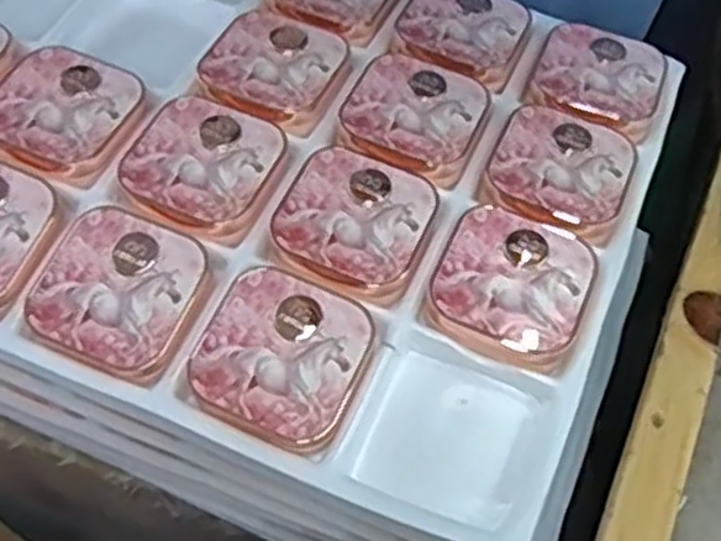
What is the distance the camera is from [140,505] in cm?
64.1

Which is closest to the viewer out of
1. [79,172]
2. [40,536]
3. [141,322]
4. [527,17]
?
[141,322]

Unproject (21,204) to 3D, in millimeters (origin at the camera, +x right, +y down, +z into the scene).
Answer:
(-174, -34, 462)

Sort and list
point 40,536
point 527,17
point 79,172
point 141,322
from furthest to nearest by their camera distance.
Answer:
point 40,536 > point 527,17 > point 79,172 > point 141,322

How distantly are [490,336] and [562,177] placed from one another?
0.11 m

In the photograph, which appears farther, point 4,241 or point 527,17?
point 527,17

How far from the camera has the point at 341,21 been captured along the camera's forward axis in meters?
0.55

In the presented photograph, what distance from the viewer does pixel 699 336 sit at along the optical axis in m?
0.46

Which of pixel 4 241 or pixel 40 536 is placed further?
pixel 40 536

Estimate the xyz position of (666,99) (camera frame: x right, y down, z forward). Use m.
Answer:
(0.187, -0.104, 0.537)

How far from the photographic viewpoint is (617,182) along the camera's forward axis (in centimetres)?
48.6

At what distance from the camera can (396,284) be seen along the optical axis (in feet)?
1.49

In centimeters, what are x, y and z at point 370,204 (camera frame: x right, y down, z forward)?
(0.6, -3.5, 47.0)

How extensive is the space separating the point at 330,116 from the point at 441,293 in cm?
13.7

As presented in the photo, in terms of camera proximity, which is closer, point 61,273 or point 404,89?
point 61,273

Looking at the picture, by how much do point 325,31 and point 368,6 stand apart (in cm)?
4.0

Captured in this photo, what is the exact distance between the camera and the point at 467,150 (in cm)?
50.0

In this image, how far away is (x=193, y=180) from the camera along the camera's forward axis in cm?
47.2

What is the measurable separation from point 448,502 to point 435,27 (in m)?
0.29

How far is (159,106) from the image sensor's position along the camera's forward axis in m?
0.51

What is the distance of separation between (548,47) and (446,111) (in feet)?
0.31

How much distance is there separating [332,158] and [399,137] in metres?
0.04

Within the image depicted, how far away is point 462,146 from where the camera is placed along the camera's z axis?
1.619 ft
